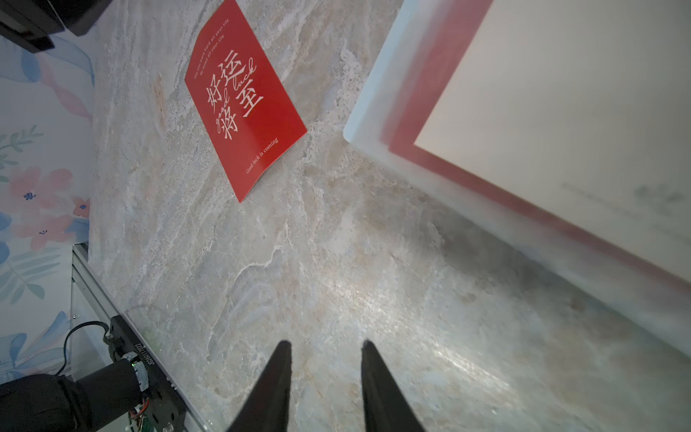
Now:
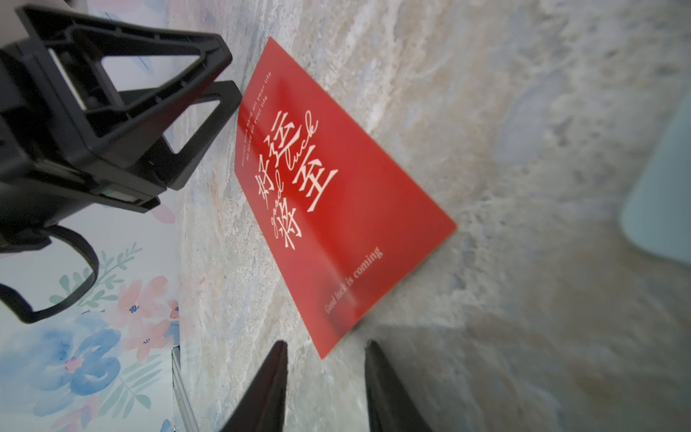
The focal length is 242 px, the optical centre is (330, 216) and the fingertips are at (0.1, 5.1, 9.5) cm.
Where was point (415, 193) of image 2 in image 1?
[295, 115]
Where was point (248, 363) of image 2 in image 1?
[181, 224]
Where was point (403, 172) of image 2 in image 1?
[293, 105]
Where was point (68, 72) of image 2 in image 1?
out of view
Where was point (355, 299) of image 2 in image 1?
[262, 165]
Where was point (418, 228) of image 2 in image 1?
[294, 131]
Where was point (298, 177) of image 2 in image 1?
[240, 95]
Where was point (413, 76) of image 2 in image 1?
[303, 62]
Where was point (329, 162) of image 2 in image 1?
[259, 91]
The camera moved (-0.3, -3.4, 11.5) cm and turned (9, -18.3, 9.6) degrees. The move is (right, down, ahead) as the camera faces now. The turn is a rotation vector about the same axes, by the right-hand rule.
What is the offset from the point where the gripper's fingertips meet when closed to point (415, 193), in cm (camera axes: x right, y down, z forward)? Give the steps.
In image 1: (295, 115)
Lens distortion: small
Corrected for the turn = (295, 115) rotated by (-9, 18.3, -9.6) degrees = (360, 158)
Parallax in x = 360 − 415 = -55 px
Pixels from centre = 360 − 330 = 30 px
Depth = (focal length × move right − pixels from centre × move ahead) / parallax = (242 × (-0.3) − 30 × 11.5) / (-55) = (-72.6 − 345) / (-55) = -417.6 / (-55) = 7.6 cm
Right of the camera = (x − centre x) × depth / focal length = (415 − 330) × 7.6 / 242 = 2.7 cm
Down from the camera = (y − centre y) × depth / focal length = (193 − 216) × 7.6 / 242 = -0.7 cm
Offset = (right, down, depth) − fingertips = (2.7, -0.7, 7.6) − (0.1, 5.1, 9.5) = (2.6, -5.8, -1.9) cm
If I closed now, would that point be between the fingertips? no
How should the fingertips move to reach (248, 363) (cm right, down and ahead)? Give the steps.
In image 1: (181, 224)
Lens distortion: small, but non-square pixels can throw off triangulation
Estimated depth ≈ 19.3 cm
Right of the camera ≈ -6.5 cm
Down from the camera ≈ 10.9 cm
Offset = (right, down, depth) − fingertips = (-6.5, 10.9, 19.3) − (0.1, 5.1, 9.5) = (-6.6, 5.8, 9.8) cm
If I closed now, would that point be between the fingertips? no
